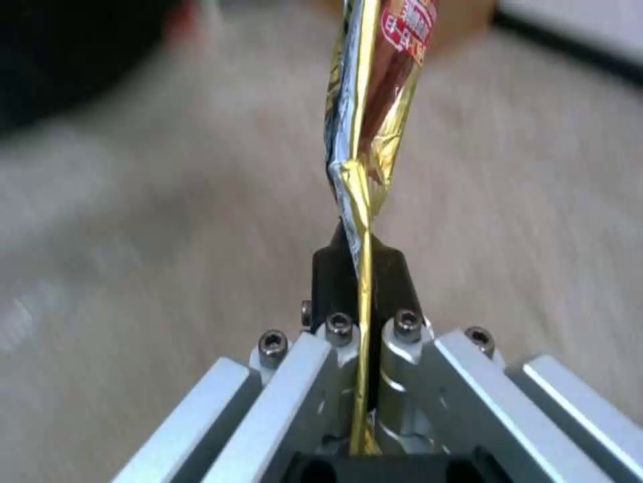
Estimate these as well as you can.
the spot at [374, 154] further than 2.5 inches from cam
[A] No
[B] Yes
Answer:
B
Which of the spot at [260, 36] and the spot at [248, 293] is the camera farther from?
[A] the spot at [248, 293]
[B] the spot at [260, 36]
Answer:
B
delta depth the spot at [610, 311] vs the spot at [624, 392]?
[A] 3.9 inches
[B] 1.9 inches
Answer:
B
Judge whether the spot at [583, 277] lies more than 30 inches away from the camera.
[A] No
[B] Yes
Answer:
A
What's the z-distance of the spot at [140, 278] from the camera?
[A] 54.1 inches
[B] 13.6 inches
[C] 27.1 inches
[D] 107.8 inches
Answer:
B
